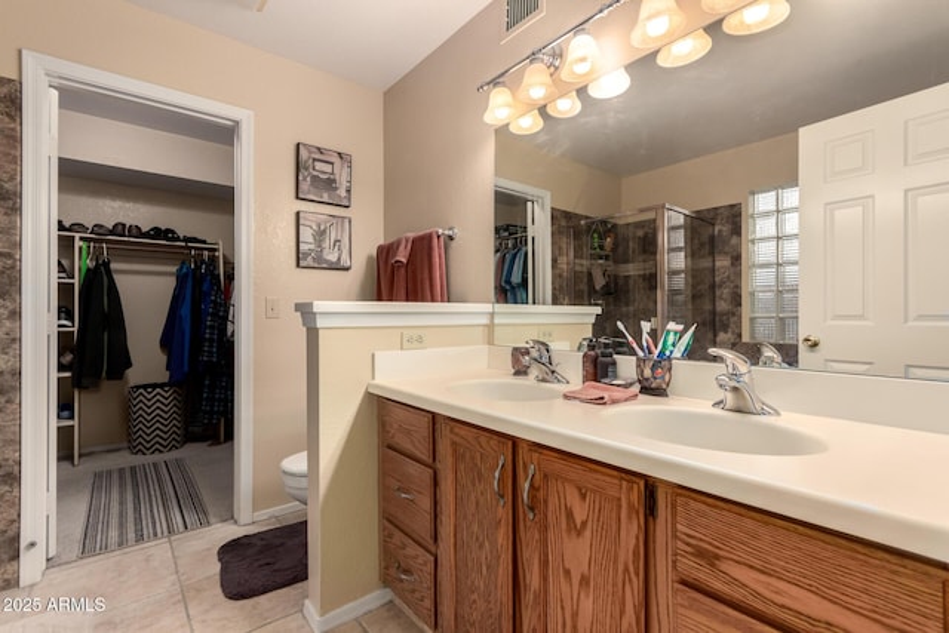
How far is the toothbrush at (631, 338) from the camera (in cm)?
143.5
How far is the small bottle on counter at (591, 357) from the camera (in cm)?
147.5
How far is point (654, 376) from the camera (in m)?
1.285
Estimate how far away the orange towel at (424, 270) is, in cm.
213.9
